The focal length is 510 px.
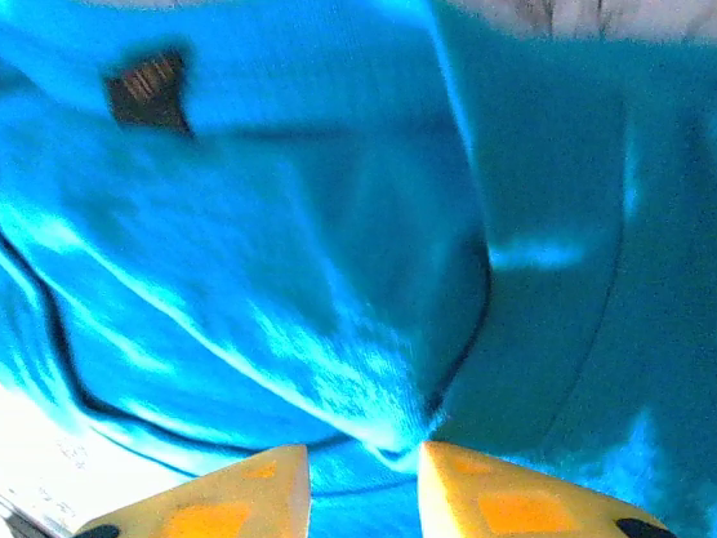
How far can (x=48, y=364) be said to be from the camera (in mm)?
167

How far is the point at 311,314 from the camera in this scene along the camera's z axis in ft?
0.305

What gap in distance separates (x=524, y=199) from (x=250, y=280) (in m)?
0.052

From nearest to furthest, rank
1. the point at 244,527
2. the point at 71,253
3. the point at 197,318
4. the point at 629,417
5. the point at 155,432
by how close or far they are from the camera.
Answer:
the point at 244,527 < the point at 629,417 < the point at 197,318 < the point at 71,253 < the point at 155,432

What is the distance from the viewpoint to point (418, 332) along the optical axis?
8.5 centimetres

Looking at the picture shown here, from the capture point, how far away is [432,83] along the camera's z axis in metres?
0.083

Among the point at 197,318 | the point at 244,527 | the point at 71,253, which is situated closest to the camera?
the point at 244,527

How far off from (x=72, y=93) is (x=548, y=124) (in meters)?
0.100

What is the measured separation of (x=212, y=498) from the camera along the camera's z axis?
7.1 cm

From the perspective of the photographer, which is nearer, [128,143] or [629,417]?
[629,417]

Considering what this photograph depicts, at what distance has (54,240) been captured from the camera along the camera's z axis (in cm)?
12.8

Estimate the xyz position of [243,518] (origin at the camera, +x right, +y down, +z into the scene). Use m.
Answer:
(-0.016, 0.033, 0.067)

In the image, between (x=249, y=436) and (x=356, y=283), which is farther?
(x=249, y=436)

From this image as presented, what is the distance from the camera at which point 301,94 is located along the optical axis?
0.298ft

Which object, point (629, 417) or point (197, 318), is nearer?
point (629, 417)

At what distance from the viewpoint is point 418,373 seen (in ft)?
0.291

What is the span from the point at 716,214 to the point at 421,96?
0.049 meters

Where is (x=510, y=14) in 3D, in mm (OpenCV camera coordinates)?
(27, -45, 89)

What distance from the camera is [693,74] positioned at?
0.076 meters

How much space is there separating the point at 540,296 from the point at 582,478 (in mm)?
36

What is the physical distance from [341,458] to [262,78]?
0.309ft

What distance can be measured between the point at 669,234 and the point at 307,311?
6.1 cm

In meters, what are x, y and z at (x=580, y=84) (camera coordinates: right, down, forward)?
(0.034, -0.029, 0.078)
